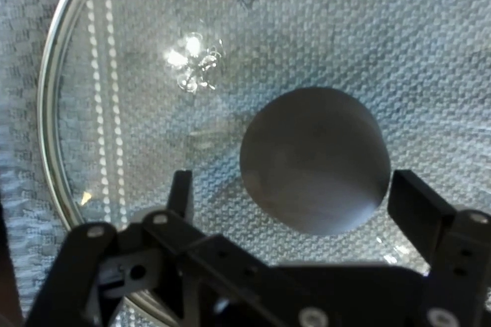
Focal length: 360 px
* **the knob located at (315, 161) z-depth:** 141 mm
* **the knob located at (315, 161)_width:** 61 mm
